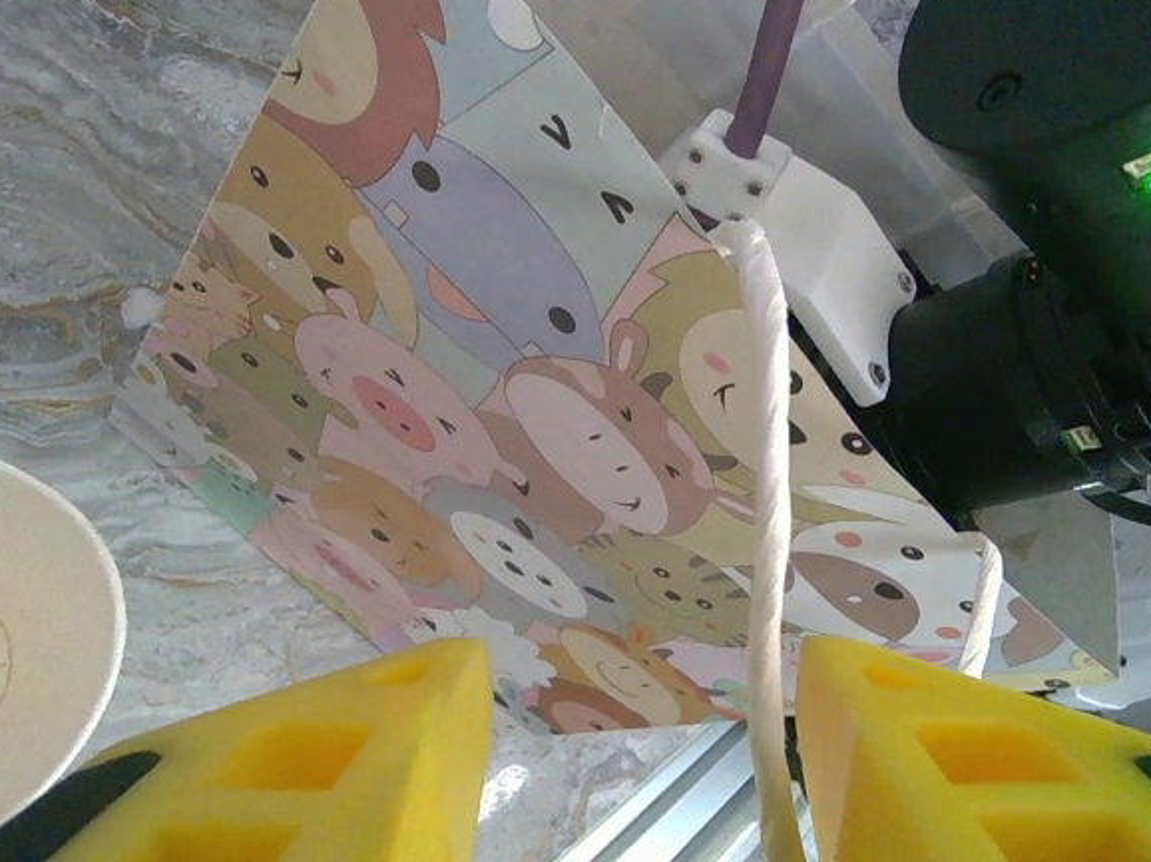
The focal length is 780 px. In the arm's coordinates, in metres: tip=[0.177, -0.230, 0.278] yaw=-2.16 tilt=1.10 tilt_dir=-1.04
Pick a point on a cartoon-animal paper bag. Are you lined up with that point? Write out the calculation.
Cartoon-animal paper bag: at (445, 363)
Where the gripper would land if lowered straight down: (164, 750)
Offset right in the picture ≈ 0.003 m
Offset up in the picture ≈ 0.077 m
Picture right, in the arm's axes = (cos(yaw), sin(yaw)) = (cos(-2.16), sin(-2.16)) = (-0.556, -0.831)
Picture up, in the arm's axes = (-sin(yaw), cos(yaw)) = (0.831, -0.556)
Move = offset right * picture right + offset up * picture up = 0.003 * (-0.556, -0.831) + 0.077 * (0.831, -0.556) = (0.062, -0.045) m
Target = tip + move = (0.177, -0.230) + (0.062, -0.045) = (0.239, -0.275) m
Distance to move = sqrt(0.062^2 + (-0.045)^2) = 0.077 m
Lined up (within 0.02 m)? 0.077 >= 0.02, so no
